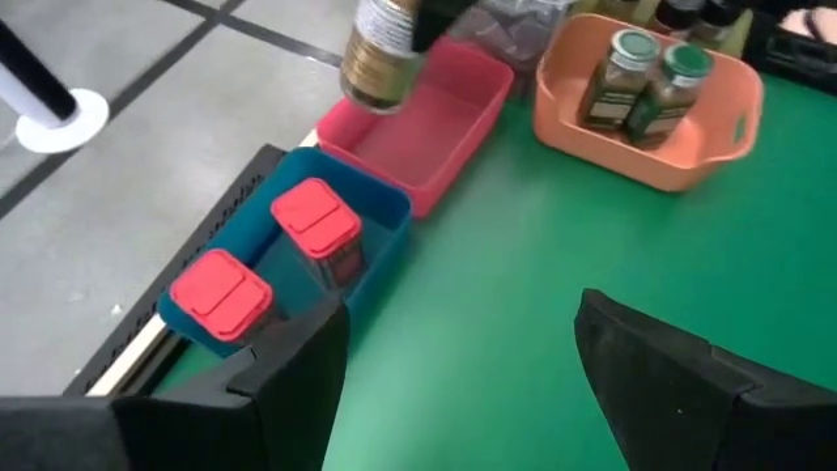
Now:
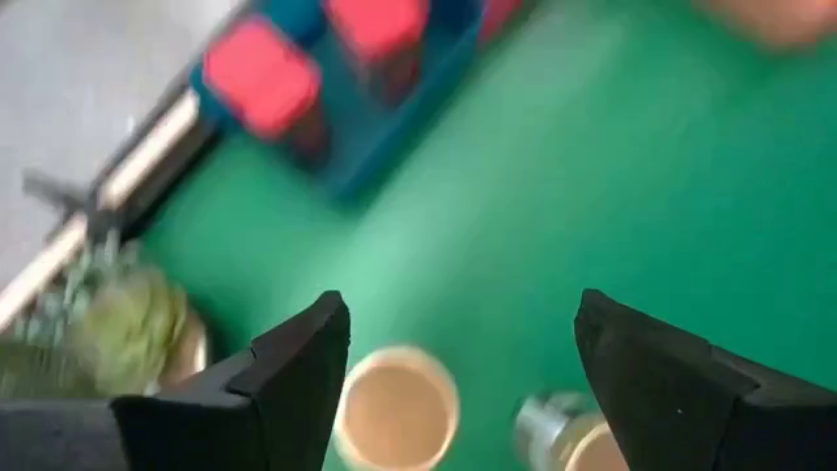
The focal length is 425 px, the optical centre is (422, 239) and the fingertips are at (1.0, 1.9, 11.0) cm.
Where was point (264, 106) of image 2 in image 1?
[223, 318]
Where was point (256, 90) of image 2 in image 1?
[216, 304]
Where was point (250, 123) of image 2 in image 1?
[211, 334]
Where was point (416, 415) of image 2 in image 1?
out of view
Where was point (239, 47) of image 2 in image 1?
[199, 271]
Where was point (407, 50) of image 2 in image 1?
[349, 247]
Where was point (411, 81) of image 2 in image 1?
[359, 268]
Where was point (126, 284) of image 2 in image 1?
out of view
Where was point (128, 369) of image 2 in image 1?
out of view
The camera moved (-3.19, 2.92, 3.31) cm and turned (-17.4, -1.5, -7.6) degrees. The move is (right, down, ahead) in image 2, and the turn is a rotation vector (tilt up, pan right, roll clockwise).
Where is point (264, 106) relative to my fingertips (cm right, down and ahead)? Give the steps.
Same point in image 1: (223, 318)
Lens distortion: small
Without the rotation = (223, 318) rotated by (17.4, 1.5, 7.6) degrees = (237, 162)
Disparity in y = 162 − 106 = 56 px
Pixels from centre = 162 − 239 = -77 px
Depth = (focal length × move down − pixels from centre × move ahead) ÷ disparity = (425 × 2.92 − (-77) × 3.31) ÷ 56 = (1241 − (-254.87)) ÷ 56 = 1495.87 ÷ 56 = 26.7 cm
Right of the camera = (x − centre x) × depth ÷ focal length = (264 − 422) × 26.7 ÷ 425 = -9.9 cm
Down from the camera = (y − centre y) × depth ÷ focal length = (106 − 239) × 26.7 ÷ 425 = -8.4 cm
Offset = (right, down, depth) − fingertips = (-9.9, -8.4, 26.7) − (1.0, 1.9, 11.0) = (-10.9, -10.3, 15.7) cm
Between the fingers? no
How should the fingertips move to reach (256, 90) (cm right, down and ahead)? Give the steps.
Same point in image 1: (216, 304)
Lens distortion: small
Without the rotation = (216, 304) rotated by (17.4, 1.5, 7.6) degrees = (230, 147)
Disparity in y = 147 − 90 = 57 px
Pixels from centre = 147 − 239 = -92 px
Depth = (focal length × move down − pixels from centre × move ahead) ÷ disparity = (425 × 2.92 − (-92) × 3.31) ÷ 57 = (1241 − (-304.52)) ÷ 57 = 1545.52 ÷ 57 = 27.1 cm
Right of the camera = (x − centre x) × depth ÷ focal length = (256 − 422) × 27.1 ÷ 425 = -10.6 cm
Down from the camera = (y − centre y) × depth ÷ focal length = (90 − 239) × 27.1 ÷ 425 = -9.5 cm
Offset = (right, down, depth) − fingertips = (-10.6, -9.5, 27.1) − (1.0, 1.9, 11.0) = (-11.6, -11.4, 16.1) cm
Between the fingers? no
